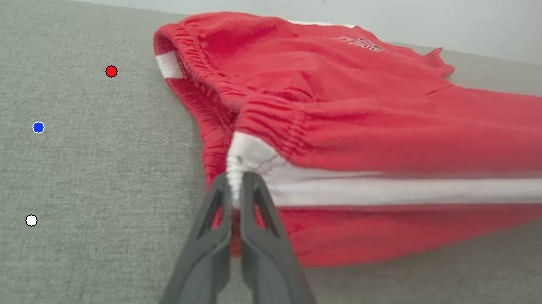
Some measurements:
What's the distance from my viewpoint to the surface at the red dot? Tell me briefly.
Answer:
Somewhere near 24.6 centimetres.
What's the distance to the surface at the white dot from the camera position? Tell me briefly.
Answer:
It's 14.6 centimetres away.
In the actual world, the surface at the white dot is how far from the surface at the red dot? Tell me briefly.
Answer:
It's about 13.4 centimetres.
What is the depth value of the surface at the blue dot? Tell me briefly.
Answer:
Close to 18.7 centimetres.
